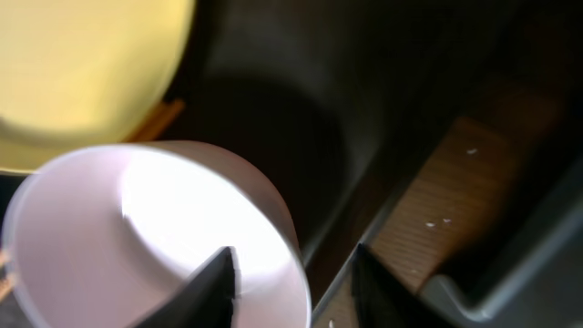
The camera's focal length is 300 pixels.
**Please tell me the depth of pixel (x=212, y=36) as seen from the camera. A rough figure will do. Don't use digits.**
twelve centimetres

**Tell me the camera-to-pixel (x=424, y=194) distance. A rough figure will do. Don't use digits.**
thirteen centimetres

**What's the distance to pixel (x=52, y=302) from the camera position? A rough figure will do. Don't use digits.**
thirteen centimetres

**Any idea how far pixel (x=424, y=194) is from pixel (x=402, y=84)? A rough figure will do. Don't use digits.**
five centimetres

